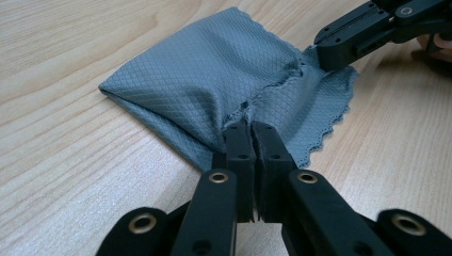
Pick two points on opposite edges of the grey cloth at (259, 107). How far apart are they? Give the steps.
Real size ≈ 10.3 cm
Edges: (163, 40), (317, 147)
Apparent size = √((317 − 163)² + (147 − 40)²) = 188 px
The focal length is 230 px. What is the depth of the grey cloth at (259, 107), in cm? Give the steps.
Distance = focal length × real size ÷ apparent size = 230 × 10.3 ÷ 188 = 12.6 cm
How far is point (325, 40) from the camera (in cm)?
14.3
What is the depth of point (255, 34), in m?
0.154
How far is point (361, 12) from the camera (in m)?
0.141
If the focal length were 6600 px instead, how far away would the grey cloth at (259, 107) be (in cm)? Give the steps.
Distance = focal length × real size ÷ apparent size = 6600 × 10.3 ÷ 188 = 361.6 cm
